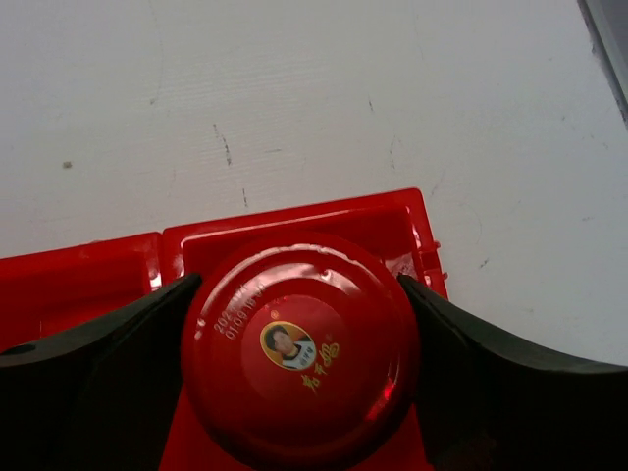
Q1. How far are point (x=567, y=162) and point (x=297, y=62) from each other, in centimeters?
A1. 20.0 centimeters

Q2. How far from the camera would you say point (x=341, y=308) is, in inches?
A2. 4.1 inches

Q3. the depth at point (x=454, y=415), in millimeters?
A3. 90 millimeters

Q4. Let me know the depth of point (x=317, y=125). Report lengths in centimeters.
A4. 26.7 centimeters

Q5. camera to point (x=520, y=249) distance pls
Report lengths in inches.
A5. 9.7 inches

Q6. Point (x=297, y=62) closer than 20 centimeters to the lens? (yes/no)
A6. no

